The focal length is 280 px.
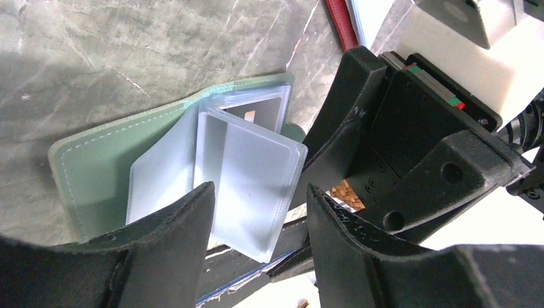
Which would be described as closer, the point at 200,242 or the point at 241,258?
the point at 200,242

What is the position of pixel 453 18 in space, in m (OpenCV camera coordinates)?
(0.073, -0.055, 0.112)

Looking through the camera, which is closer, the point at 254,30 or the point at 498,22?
the point at 498,22

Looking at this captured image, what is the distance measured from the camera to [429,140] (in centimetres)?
12.3

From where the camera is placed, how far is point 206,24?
0.135m

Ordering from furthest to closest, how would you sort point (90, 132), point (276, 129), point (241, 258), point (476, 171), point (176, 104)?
point (241, 258), point (276, 129), point (176, 104), point (90, 132), point (476, 171)

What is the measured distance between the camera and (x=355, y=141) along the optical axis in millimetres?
162

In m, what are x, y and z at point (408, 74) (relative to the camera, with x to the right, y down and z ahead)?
(0.061, -0.035, 0.124)

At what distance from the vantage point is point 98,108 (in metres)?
0.116

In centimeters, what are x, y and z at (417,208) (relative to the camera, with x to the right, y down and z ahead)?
(6.0, 2.2, 11.4)

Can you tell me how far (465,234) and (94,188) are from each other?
0.807 metres

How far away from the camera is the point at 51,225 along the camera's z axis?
4.96 inches

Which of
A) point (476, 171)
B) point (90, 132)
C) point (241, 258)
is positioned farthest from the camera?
point (241, 258)

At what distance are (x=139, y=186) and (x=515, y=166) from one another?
0.155 meters

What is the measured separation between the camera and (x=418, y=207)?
0.372 ft

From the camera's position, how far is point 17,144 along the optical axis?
0.331 ft

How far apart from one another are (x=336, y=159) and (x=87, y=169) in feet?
0.415

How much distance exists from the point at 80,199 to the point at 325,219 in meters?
0.105

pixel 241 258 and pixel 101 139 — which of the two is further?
pixel 241 258

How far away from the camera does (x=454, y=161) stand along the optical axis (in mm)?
99

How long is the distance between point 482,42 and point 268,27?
109mm

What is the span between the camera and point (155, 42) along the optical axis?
0.396 ft

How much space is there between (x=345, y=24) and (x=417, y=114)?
0.417ft
